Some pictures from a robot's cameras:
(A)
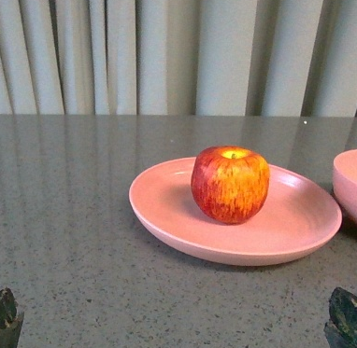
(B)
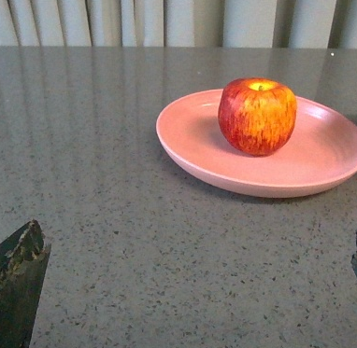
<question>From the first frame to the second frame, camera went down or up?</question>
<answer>down</answer>
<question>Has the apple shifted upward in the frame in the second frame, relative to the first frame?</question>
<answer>yes</answer>
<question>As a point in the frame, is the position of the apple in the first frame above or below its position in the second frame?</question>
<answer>below</answer>
